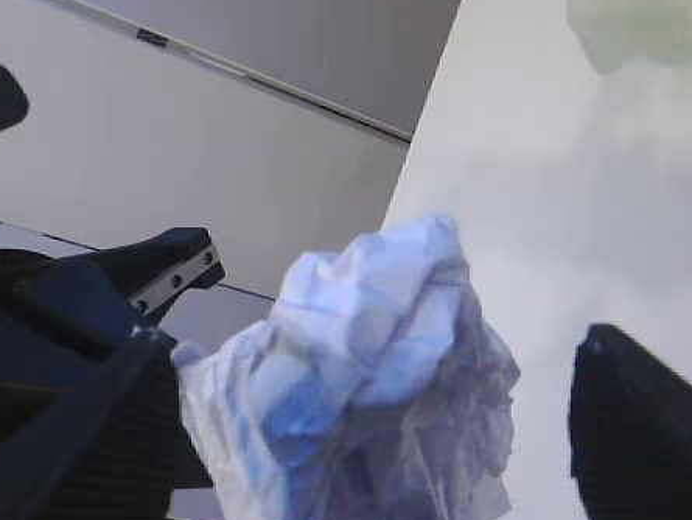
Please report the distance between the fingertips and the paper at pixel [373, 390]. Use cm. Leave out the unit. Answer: 0.6
